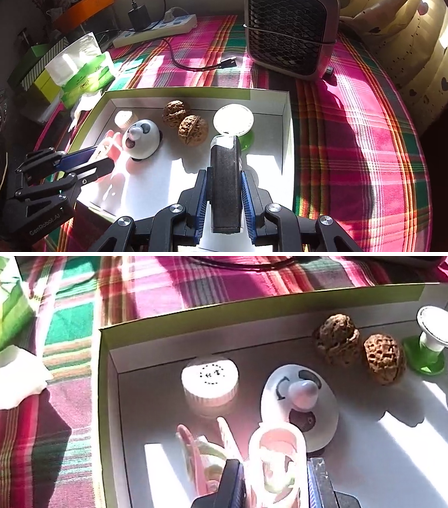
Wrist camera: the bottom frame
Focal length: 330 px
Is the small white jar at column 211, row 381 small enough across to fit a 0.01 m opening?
Nope
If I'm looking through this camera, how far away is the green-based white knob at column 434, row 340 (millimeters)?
Looks like 173 mm.
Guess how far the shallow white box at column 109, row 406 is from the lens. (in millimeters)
137 mm or so.
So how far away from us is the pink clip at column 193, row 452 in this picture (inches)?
It's about 5.2 in away.
